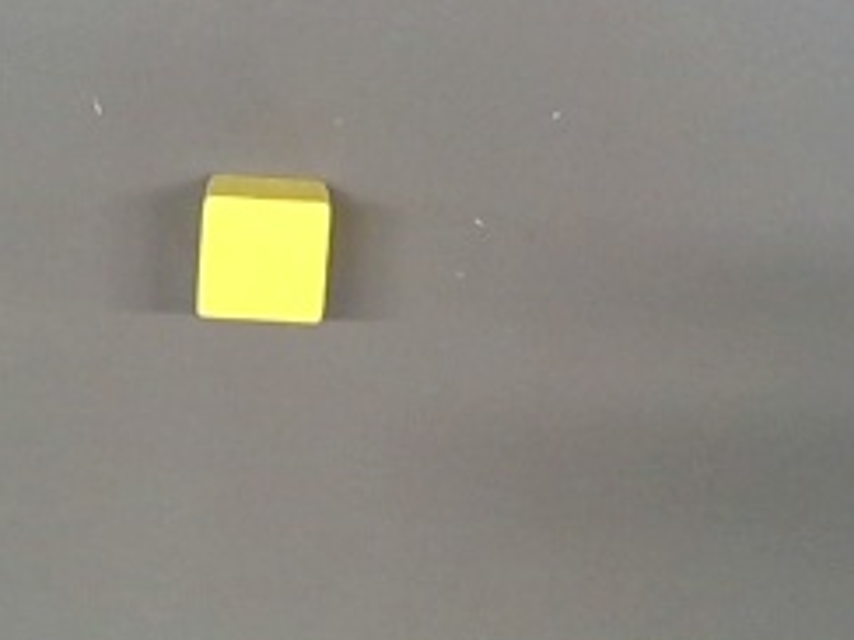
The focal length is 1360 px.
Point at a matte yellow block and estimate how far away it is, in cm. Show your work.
Pixel: (267, 225)
Edge pixels: (199, 245), (325, 253)
Apparent span = sqrt((325 - 199)^2 + (253 - 245)^2) = 126 px
Real span: about 4.9 cm
Depth = focal length * real span / apparent span = 1360 * 4.9 / 126 = 52.9 cm
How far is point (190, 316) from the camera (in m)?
0.59
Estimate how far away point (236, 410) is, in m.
0.60
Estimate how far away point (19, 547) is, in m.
0.61
